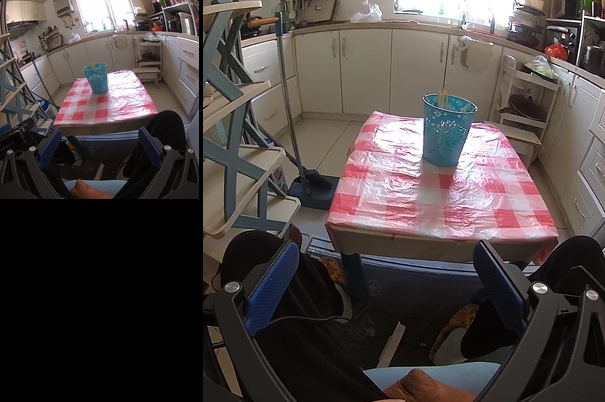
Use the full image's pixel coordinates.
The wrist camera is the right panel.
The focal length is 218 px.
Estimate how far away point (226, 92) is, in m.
0.247
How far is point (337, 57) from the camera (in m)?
1.358
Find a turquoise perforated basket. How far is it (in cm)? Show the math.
Position in the image: (447, 129)
Endpoints: (422, 120), (467, 136)
Apparent size = √((467 - 422)² + (136 - 120)²) = 48 px
True size ≈ 11.5 cm
Depth = focal length × true size / apparent size = 218 × 11.5 / 48 = 52.2 cm
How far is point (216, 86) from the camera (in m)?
0.223
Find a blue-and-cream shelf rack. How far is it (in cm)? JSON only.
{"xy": [209, 120], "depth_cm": 22.8}
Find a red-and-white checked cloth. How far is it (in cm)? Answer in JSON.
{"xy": [442, 194], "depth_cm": 46.7}
